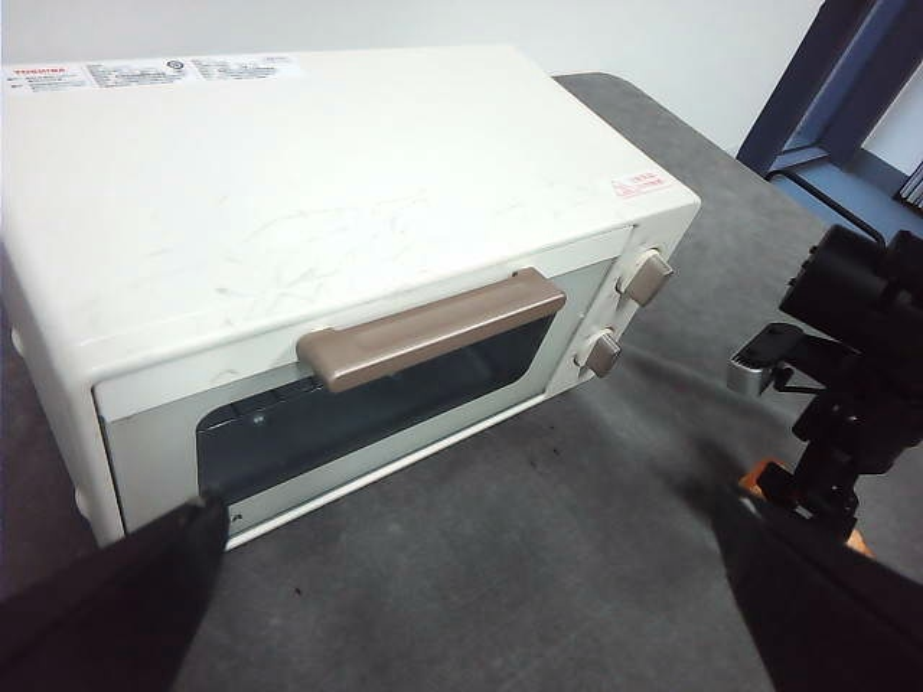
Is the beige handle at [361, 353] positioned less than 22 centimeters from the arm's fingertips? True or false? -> True.
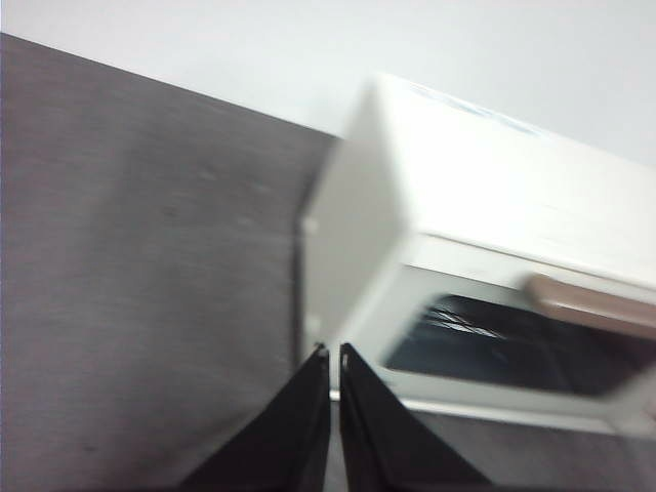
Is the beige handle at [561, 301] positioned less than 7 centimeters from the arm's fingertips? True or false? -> False.
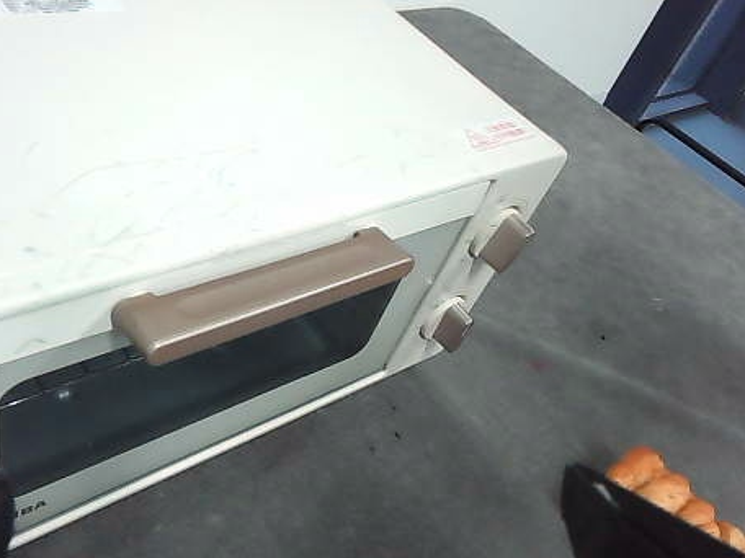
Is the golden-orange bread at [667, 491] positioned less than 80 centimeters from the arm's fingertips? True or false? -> True.
